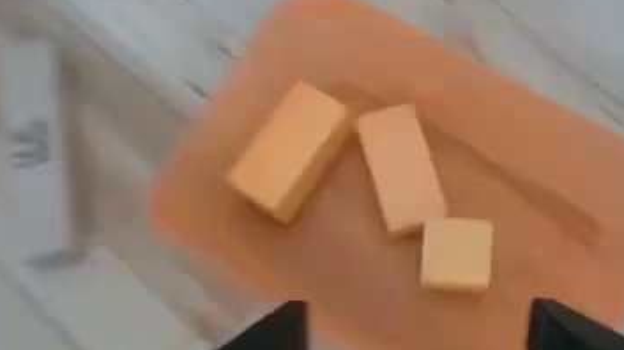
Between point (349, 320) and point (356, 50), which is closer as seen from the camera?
point (349, 320)

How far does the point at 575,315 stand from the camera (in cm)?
9.1

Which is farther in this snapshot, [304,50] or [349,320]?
[304,50]

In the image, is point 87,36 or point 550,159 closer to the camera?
point 550,159

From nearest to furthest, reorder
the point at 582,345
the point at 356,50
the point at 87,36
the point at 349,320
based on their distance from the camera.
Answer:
the point at 582,345 → the point at 349,320 → the point at 356,50 → the point at 87,36

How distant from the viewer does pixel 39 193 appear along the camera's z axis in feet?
1.014

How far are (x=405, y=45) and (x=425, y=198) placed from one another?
0.094 meters

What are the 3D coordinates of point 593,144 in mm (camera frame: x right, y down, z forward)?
(143, -16, 281)

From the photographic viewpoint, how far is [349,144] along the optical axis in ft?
0.993

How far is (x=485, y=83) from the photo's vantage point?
0.301 meters

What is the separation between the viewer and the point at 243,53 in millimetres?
330

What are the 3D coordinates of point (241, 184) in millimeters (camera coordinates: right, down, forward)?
(-32, 5, 272)

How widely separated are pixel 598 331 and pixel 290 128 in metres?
0.205

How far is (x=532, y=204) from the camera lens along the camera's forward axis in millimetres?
277

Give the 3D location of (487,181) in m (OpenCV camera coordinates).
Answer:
(0.089, 0.003, 0.284)

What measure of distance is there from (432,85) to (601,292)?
0.446ft

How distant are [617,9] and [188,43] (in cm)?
23.7

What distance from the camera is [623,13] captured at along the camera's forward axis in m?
0.300

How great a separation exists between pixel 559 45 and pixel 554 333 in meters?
0.252

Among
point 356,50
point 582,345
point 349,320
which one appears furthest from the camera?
point 356,50

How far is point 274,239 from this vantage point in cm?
29.3

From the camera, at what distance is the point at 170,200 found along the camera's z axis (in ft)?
1.016

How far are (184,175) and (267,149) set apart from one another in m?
0.062
